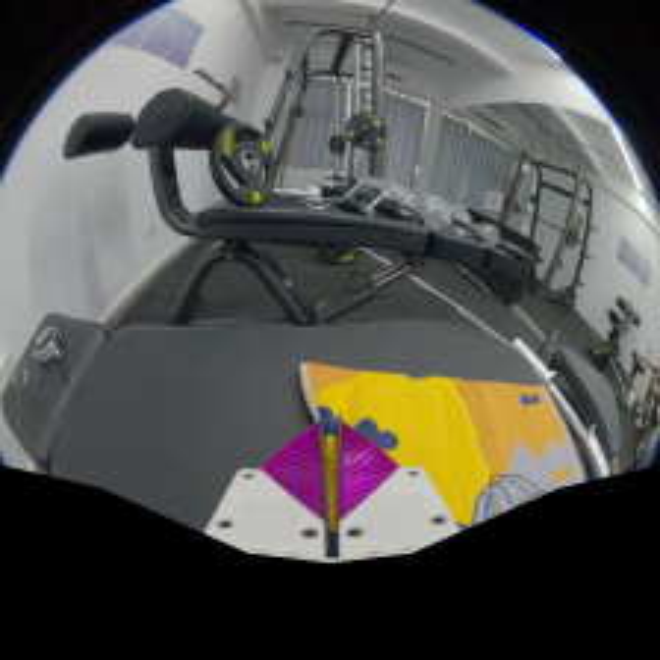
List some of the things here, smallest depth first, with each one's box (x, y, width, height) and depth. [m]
1. black weight plate: [209, 124, 65, 82]; 0.549 m
2. black weight bench: [65, 91, 465, 236]; 0.889 m
3. black weight plate: [345, 112, 41, 38]; 1.482 m
4. black weight plate: [318, 245, 39, 20]; 1.892 m
5. gray curtain: [286, 80, 141, 109]; 3.227 m
6. gray curtain: [433, 115, 80, 106]; 3.824 m

